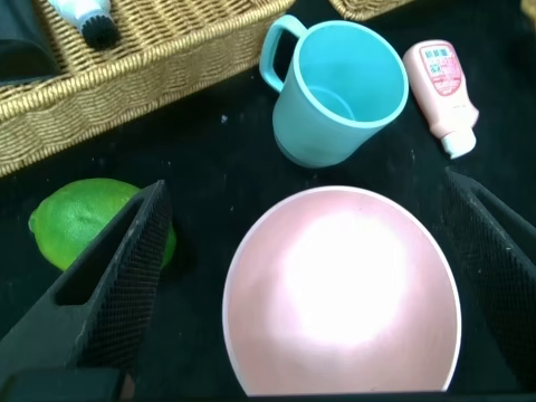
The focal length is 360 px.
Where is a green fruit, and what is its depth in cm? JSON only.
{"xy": [74, 213], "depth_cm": 20.3}
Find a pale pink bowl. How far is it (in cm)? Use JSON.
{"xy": [342, 306], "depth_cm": 27.5}
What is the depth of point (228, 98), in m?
0.31
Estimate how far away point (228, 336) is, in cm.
19.5
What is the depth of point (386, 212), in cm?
24.4
